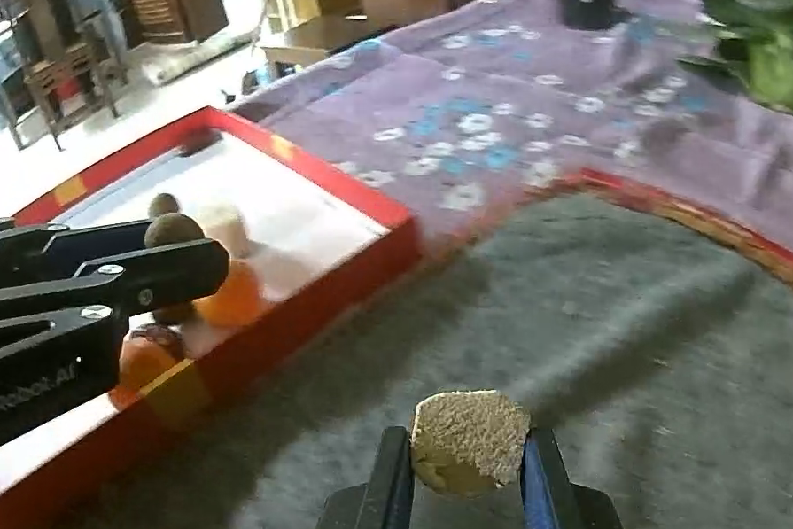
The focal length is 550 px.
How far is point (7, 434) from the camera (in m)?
0.076
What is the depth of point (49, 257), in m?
0.136
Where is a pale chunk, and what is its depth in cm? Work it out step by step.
Location: (470, 444)
Endpoints: (470, 391), (470, 496)
Span in the image = 496 - 391 = 105 px
Physical span ≈ 2.4 cm
Distance = focal length · physical span / span in the image = 550 · 2.4 / 105 = 12.6 cm
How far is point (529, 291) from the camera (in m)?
0.247
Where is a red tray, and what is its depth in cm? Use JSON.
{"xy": [310, 312], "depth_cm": 23.2}
